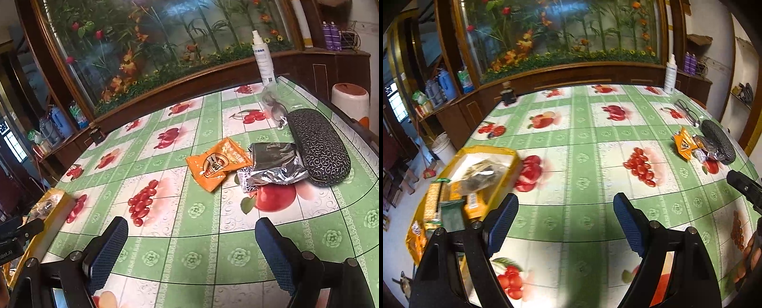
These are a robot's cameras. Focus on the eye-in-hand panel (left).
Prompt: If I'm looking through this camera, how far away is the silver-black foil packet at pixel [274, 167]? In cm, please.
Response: The depth is 19.4 cm.

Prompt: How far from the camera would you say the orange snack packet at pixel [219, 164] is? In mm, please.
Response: 244 mm.

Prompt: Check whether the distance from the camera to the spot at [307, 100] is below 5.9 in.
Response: No

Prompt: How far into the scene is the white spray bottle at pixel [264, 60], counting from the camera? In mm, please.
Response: The depth is 420 mm.

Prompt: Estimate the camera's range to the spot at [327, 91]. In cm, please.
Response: Depth: 95.4 cm.

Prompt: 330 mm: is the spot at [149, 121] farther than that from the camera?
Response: Yes

